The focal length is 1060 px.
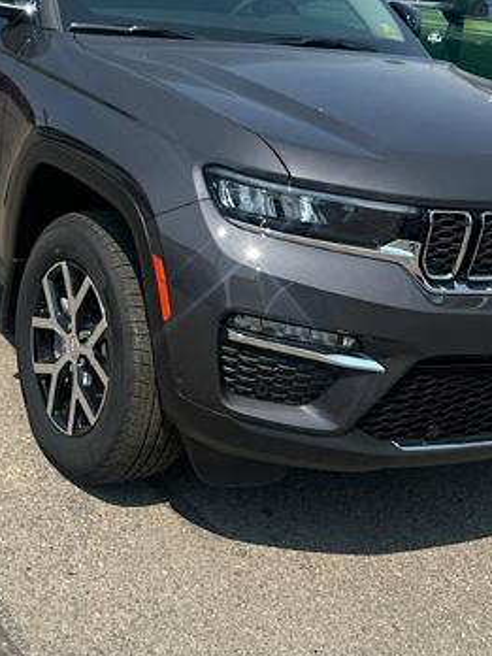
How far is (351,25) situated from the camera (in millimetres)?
4132

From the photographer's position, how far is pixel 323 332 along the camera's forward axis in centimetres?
262

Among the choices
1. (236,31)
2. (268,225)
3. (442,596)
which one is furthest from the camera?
(236,31)

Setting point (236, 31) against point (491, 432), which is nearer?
point (491, 432)

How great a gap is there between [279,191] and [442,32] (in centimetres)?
657

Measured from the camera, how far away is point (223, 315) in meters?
2.61

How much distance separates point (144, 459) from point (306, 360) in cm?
66

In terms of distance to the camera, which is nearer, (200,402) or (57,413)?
(200,402)

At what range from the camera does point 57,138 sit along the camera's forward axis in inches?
124

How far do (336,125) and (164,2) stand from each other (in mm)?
1219

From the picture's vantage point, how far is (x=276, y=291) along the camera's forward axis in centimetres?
257

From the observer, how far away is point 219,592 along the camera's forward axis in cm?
292

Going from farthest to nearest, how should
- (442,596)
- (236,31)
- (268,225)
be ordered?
(236,31), (442,596), (268,225)

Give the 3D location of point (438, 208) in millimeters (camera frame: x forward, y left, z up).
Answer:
(2634, -471, 296)

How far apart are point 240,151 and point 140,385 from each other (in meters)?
0.71

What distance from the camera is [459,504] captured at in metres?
3.56

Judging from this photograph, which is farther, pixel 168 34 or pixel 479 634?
pixel 168 34

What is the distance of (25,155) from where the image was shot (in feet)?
11.0

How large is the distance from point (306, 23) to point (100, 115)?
1.30 m

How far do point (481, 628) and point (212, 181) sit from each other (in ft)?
4.66

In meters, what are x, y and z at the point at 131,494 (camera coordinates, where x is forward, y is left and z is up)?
(3.30, 0.36, -0.51)

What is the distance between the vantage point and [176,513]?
326 cm

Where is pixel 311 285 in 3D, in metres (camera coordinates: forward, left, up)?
(2.57, -0.16, 0.10)
